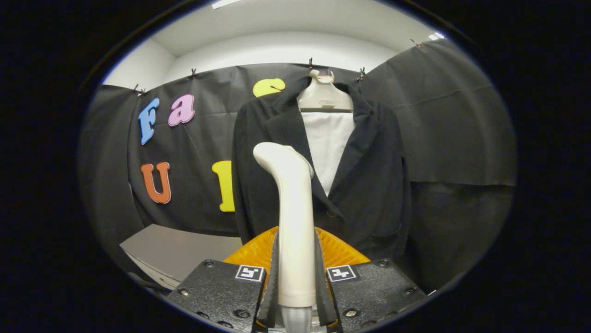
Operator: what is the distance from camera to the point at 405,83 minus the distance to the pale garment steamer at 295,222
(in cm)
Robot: Looks like 33.5 cm.
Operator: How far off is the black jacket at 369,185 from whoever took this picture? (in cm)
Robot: It's 28.5 cm away.
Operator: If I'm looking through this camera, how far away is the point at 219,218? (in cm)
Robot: Maybe 69.5 cm.
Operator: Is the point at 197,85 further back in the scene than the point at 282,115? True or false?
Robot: true
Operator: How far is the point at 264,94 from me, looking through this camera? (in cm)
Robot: It's 70.4 cm away.
